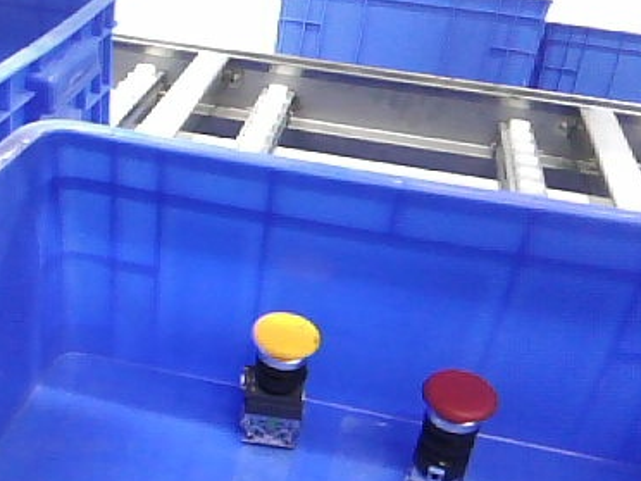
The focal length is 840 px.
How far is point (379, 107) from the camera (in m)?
0.996
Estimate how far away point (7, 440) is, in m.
0.479
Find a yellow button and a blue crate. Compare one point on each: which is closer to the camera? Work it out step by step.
Yellow button: at (285, 335), depth ≈ 45.5 cm
Blue crate: at (462, 33), depth ≈ 111.3 cm
Depths: 45.5 < 111.3
Closer to the camera: yellow button
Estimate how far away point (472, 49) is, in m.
1.119
